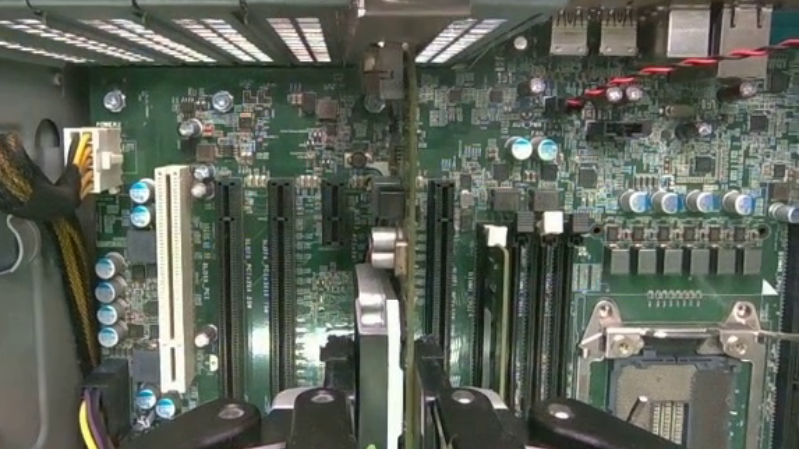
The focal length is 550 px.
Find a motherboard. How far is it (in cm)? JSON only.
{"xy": [598, 207], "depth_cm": 21.6}
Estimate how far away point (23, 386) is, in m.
0.18
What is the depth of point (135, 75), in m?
0.21
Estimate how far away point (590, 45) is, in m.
0.20
